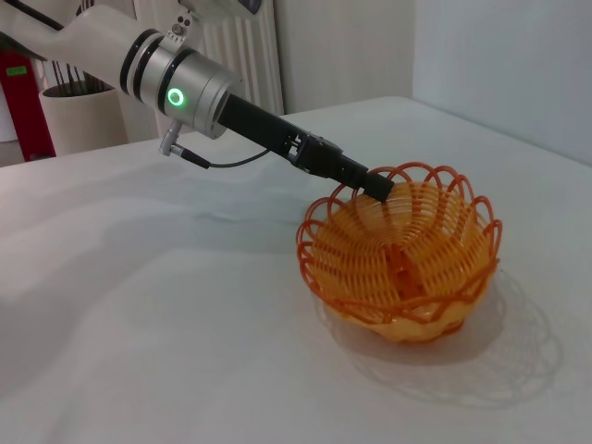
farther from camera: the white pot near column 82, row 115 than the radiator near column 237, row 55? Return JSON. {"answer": true}
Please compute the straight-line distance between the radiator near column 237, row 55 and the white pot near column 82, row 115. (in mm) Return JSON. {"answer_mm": 642}
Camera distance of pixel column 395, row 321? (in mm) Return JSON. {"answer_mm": 310}
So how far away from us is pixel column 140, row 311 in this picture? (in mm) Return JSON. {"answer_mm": 396}
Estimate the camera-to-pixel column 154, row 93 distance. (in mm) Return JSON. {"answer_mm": 403}
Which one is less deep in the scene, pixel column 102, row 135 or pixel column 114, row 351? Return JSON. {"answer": "pixel column 114, row 351"}
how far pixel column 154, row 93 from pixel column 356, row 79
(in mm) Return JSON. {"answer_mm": 920}
